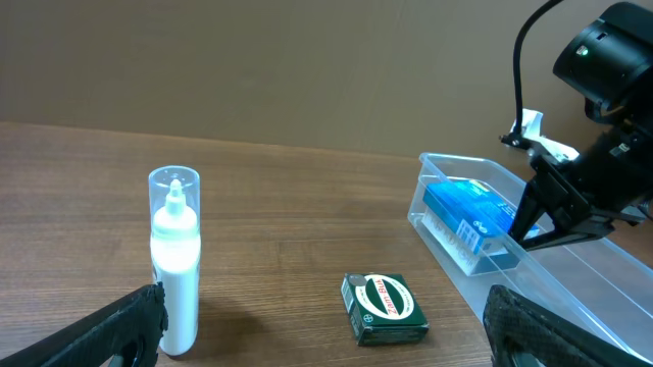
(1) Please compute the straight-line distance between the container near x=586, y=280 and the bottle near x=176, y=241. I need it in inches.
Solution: 16.1
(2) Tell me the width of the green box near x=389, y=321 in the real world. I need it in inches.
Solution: 2.6
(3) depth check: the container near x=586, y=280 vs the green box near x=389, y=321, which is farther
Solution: container
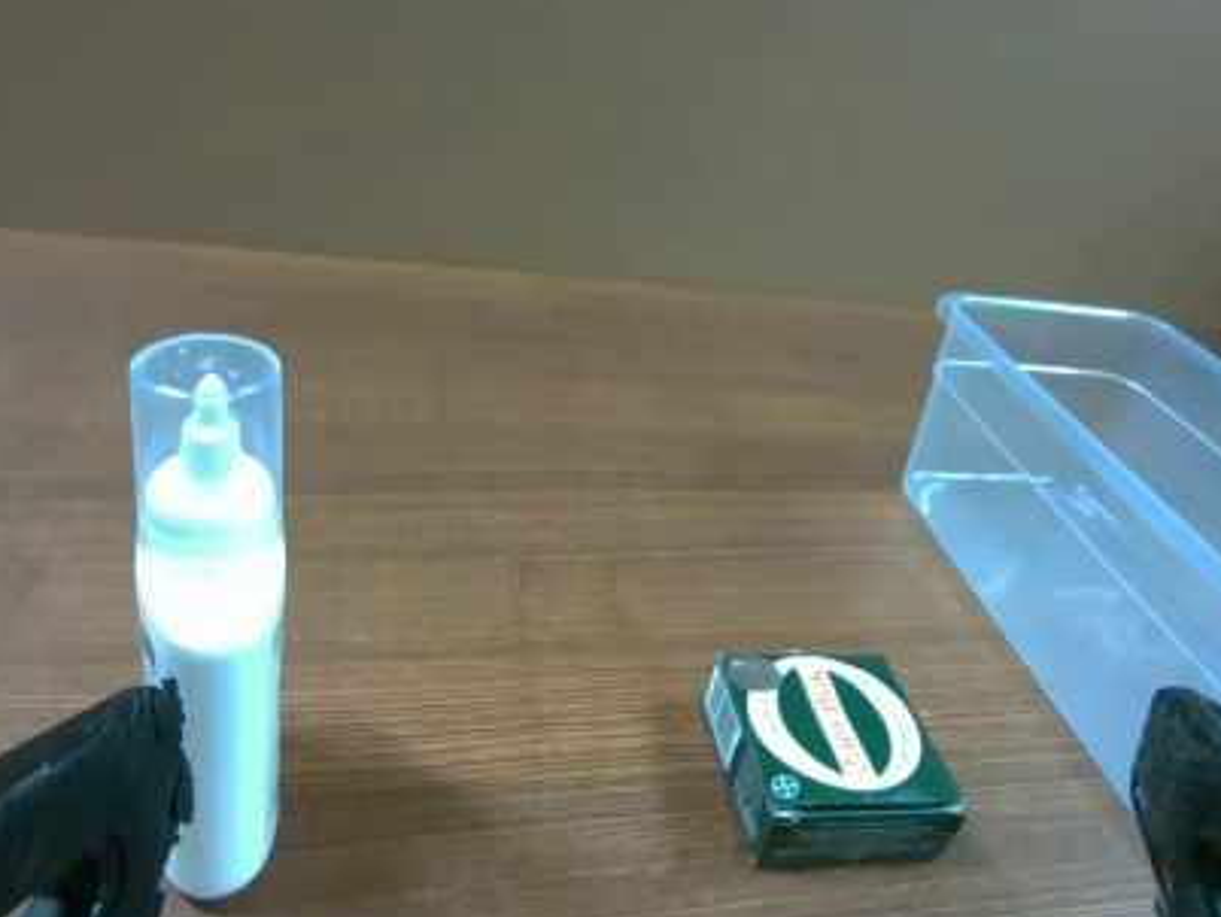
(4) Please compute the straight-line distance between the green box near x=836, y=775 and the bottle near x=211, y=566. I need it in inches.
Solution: 7.3
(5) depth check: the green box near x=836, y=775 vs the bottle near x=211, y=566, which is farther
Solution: green box
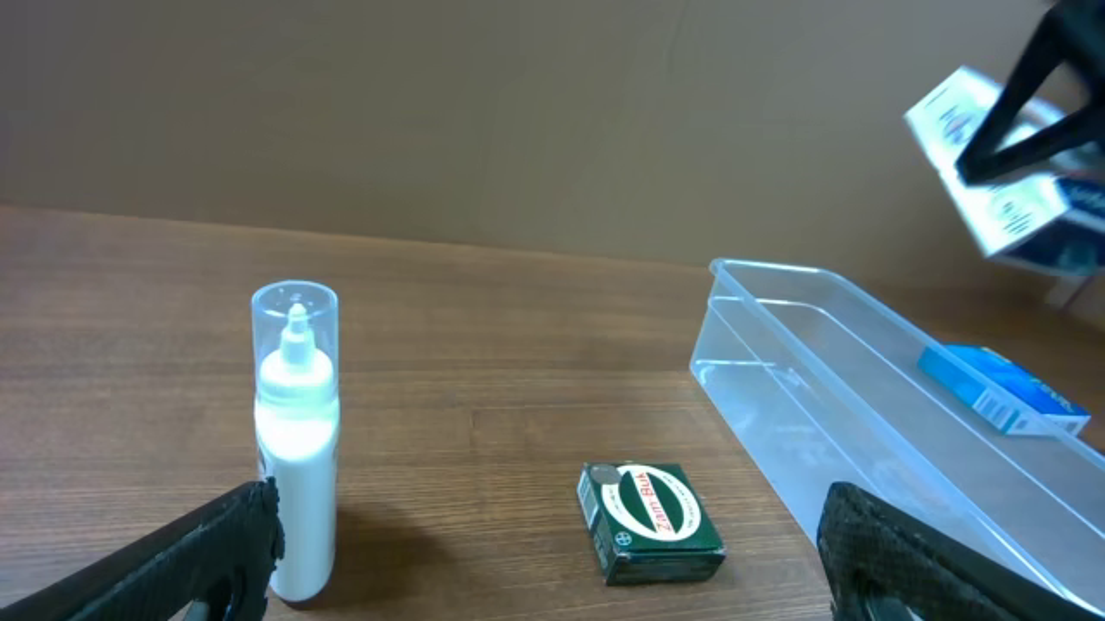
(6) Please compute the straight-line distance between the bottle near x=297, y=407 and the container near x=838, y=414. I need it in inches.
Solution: 11.3
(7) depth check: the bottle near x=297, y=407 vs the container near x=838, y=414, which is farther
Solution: container
